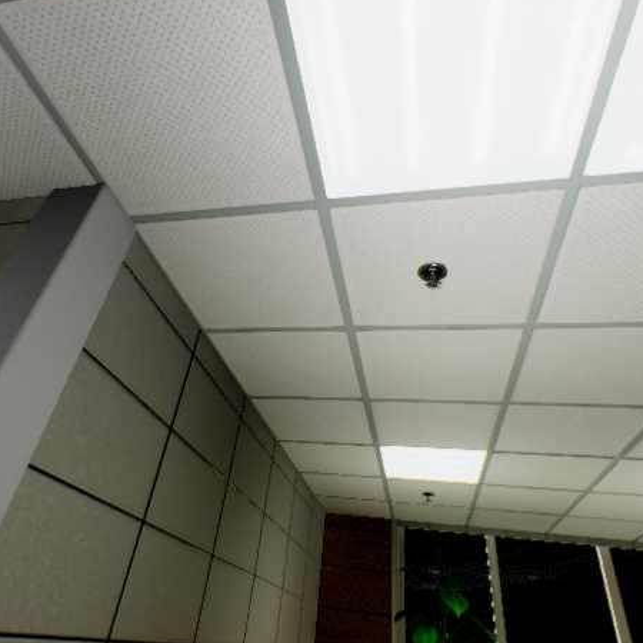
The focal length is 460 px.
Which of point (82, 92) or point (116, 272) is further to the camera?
point (116, 272)

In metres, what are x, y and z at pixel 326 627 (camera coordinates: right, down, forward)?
(0.04, 4.04, 6.25)

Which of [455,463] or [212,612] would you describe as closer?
[212,612]

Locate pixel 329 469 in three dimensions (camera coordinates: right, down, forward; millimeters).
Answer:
(69, 1650, 5237)

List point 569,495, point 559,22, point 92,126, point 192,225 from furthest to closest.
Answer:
point 569,495 > point 192,225 > point 92,126 > point 559,22

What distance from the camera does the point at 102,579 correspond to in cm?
204

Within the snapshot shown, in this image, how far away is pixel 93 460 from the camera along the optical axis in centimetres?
198

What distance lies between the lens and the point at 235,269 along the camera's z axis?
246 cm

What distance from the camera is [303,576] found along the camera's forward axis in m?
5.67

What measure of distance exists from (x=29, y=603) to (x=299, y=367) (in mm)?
2022

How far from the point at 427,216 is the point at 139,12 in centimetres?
134

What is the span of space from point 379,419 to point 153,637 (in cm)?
219

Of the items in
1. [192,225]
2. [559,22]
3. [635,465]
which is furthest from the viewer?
[635,465]

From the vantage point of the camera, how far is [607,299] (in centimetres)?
239

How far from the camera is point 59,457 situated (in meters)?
1.78

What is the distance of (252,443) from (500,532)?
4.40 metres

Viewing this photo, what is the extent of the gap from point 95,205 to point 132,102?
0.51m

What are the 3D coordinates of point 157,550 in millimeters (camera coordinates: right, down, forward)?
(-898, 1242, 2492)

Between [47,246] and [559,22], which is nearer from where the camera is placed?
[559,22]

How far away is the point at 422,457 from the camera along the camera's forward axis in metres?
4.59

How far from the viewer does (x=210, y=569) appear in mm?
3138

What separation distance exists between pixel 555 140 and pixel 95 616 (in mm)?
2689

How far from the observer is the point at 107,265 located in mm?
2032
